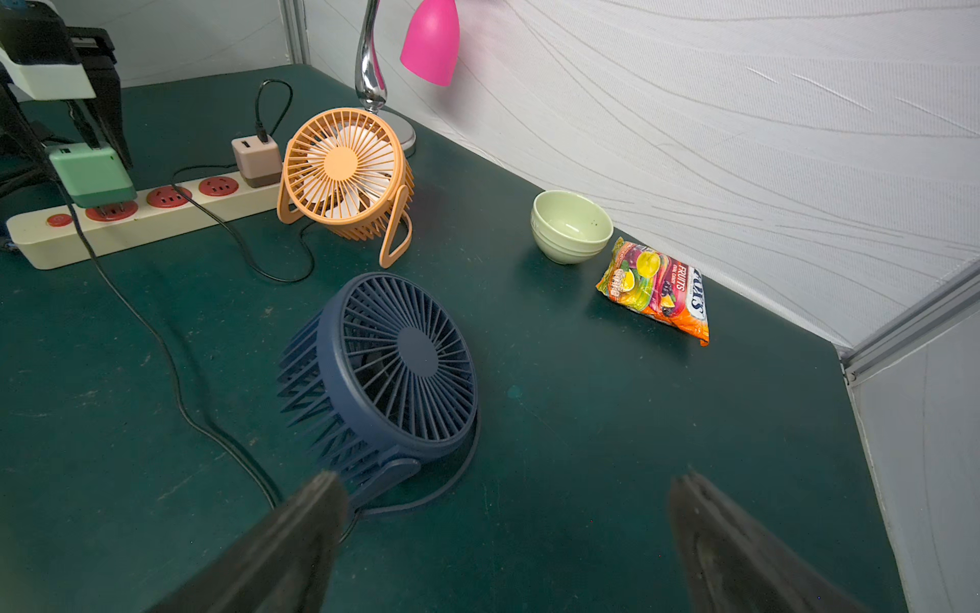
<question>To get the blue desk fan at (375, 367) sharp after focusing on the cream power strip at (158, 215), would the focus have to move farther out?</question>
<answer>no</answer>
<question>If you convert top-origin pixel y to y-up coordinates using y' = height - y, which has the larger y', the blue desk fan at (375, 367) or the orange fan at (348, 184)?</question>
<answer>the orange fan</answer>
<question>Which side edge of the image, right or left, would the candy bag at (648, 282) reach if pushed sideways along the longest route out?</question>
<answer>left</answer>
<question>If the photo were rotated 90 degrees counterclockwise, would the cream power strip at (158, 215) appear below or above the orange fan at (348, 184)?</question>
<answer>below</answer>
